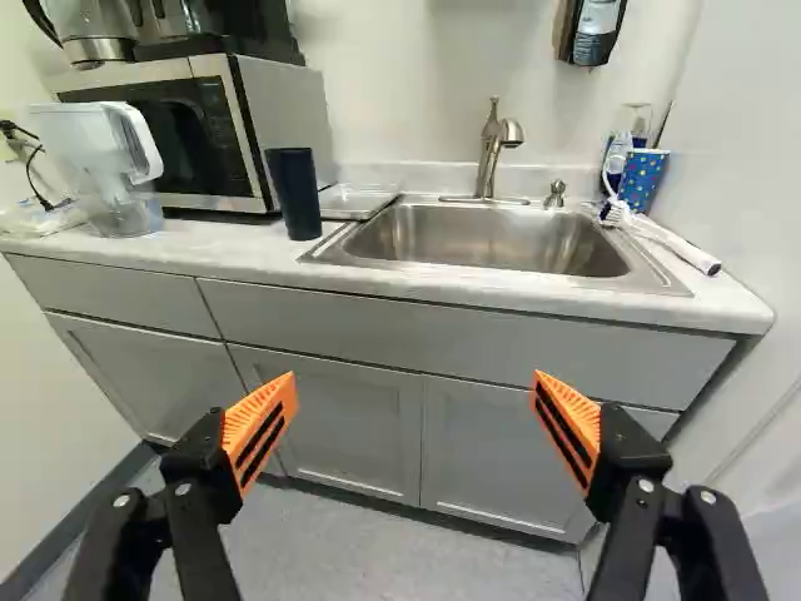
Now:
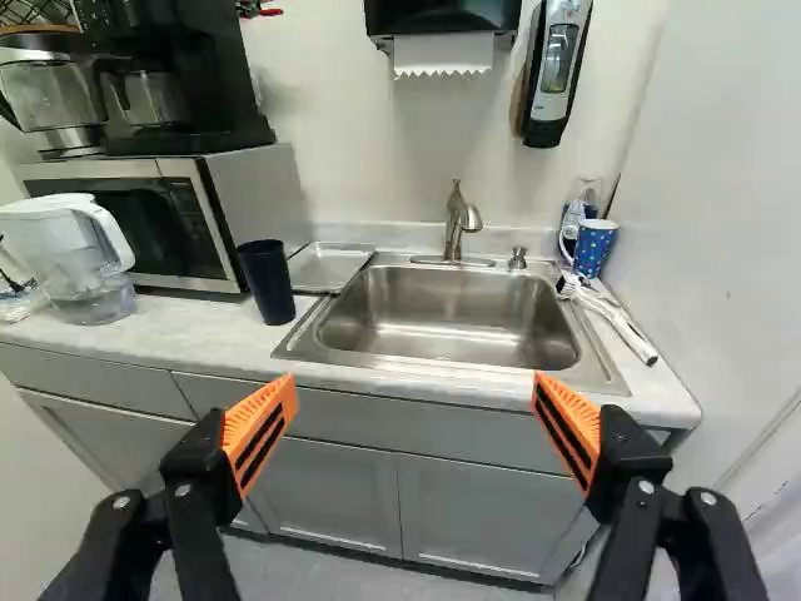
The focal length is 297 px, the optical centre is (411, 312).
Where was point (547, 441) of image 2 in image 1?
[593, 353]
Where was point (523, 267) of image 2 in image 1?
[561, 205]
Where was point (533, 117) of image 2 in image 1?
[581, 30]
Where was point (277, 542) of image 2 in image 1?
[294, 488]
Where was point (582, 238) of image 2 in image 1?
[630, 167]
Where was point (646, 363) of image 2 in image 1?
[706, 273]
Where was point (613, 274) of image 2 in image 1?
[664, 206]
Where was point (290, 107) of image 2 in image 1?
[322, 33]
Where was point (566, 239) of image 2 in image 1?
[610, 174]
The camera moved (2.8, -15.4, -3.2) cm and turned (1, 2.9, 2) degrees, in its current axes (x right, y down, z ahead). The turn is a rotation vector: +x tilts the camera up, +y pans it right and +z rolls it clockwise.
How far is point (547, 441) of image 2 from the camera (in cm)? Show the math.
Match in image 1: (593, 353)
Lens distortion: small
Corrected for the turn = (593, 353) rotated by (-1, -2.9, -2) degrees = (575, 351)
Disparity in y = 351 - 441 = -90 px
Pixels from centre = 351 - 312 = 39 px
Depth = (focal length × move down - pixels from centre × move ahead) / disparity = (297 × (-15.4) - 39 × (-3.2)) / (-90) = (-4573.8 - (-124.8)) / (-90) = -4449 / (-90) = 49.4 cm
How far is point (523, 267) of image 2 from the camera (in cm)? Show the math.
Match in image 1: (561, 205)
Lens distortion: small
Corrected for the turn = (561, 205) rotated by (-1, -2.9, -2) degrees = (538, 208)
Disparity in y = 208 - 267 = -59 px
Pixels from centre = 208 - 312 = -104 px
Depth = (focal length × move down - pixels from centre × move ahead) / disparity = (297 × (-15.4) - (-104) × (-3.2)) / (-59) = (-4573.8 - 332.8) / (-59) = -4906.6 / (-59) = 83.2 cm
